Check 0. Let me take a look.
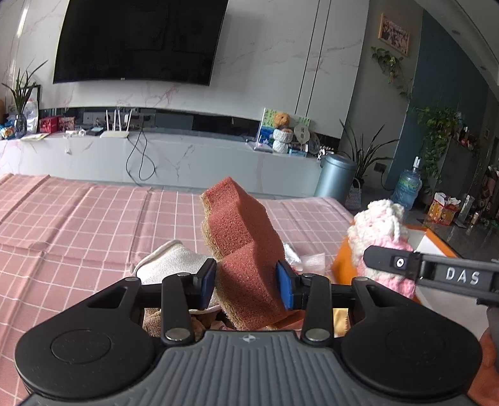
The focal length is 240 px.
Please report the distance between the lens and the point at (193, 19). approximately 1.20 m
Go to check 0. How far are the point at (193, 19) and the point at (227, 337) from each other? approximately 1.74 m
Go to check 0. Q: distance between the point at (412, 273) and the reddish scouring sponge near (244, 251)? approximately 0.11 m
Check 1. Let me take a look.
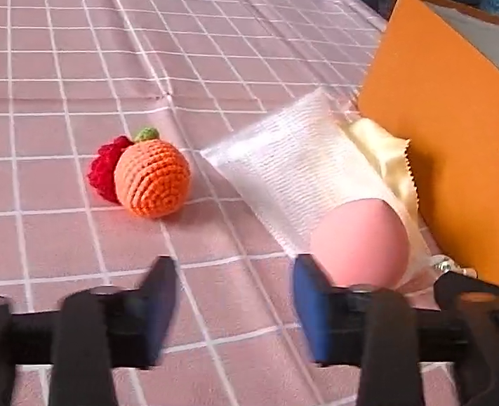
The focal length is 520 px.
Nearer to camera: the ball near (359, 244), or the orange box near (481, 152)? the ball
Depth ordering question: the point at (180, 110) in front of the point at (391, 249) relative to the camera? no
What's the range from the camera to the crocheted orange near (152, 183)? approximately 0.27 m
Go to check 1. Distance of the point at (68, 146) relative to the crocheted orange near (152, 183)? approximately 0.08 m
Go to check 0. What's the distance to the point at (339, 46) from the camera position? approximately 1.57 m
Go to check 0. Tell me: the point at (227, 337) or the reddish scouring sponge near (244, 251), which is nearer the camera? the point at (227, 337)
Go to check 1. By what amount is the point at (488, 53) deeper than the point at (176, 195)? approximately 0.16 m
